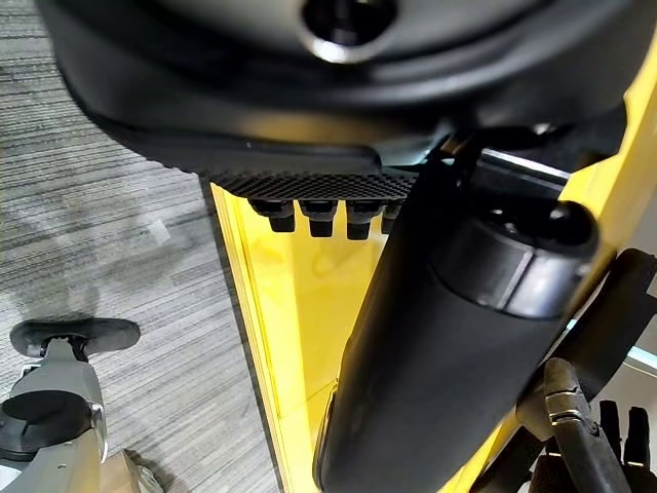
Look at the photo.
In this picture, how far from the camera is the spot at [128, 188]?
A: 0.492 m
B: 1.036 m
C: 0.233 m
Answer: A
Which of these two is further from the camera: the spot at [368, 188], the spot at [72, 351]?
A: the spot at [368, 188]
B: the spot at [72, 351]
Answer: B
Estimate the distance from the camera to the spot at [220, 442].
A: 2.870 m
B: 0.444 m
C: 0.827 m
D: 1.541 m
Answer: C
Guess how far the spot at [386, 377] is from the lens.
A: 0.246 m
B: 0.122 m
C: 0.060 m
D: 0.030 m
Answer: C
